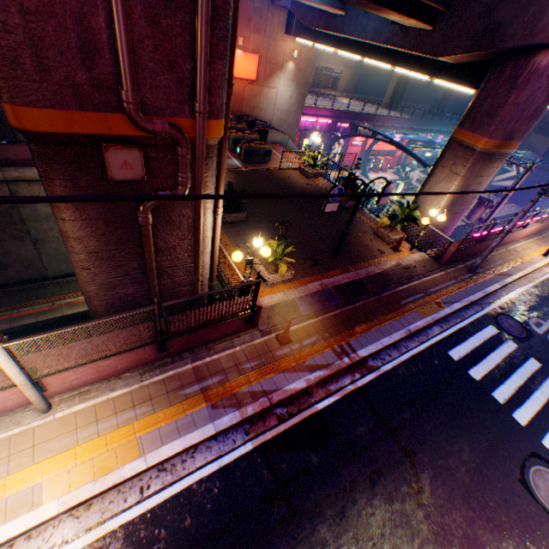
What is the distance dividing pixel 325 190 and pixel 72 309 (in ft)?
49.9

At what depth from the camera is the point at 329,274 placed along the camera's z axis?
34.2 feet

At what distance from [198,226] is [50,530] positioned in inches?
232

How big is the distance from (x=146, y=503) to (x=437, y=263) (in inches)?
528

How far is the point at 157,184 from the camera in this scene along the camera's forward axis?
5430 millimetres

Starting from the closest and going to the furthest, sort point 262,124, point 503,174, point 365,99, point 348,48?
1. point 348,48
2. point 262,124
3. point 503,174
4. point 365,99

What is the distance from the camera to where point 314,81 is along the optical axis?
51.6m

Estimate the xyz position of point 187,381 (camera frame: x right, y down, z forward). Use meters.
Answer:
(-2.09, 2.56, 6.58)

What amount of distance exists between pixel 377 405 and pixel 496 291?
9557 mm

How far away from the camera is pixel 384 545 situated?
5.26 metres

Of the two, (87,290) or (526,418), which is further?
(526,418)

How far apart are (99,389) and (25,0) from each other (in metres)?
6.45

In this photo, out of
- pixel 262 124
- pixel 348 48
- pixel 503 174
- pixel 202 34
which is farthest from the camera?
pixel 503 174

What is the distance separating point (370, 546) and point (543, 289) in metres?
15.0

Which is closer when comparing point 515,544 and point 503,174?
point 515,544

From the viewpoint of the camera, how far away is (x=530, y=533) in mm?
5883

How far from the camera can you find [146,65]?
412 cm

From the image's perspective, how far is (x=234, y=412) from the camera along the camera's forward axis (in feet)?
20.6

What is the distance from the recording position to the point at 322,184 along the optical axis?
1681 cm

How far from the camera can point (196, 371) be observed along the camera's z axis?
681 centimetres

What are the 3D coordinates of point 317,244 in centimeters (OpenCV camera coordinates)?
(187, -131, 1184)

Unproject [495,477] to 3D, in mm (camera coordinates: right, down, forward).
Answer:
(5306, 4873, 6594)

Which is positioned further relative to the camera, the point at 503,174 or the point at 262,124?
the point at 503,174
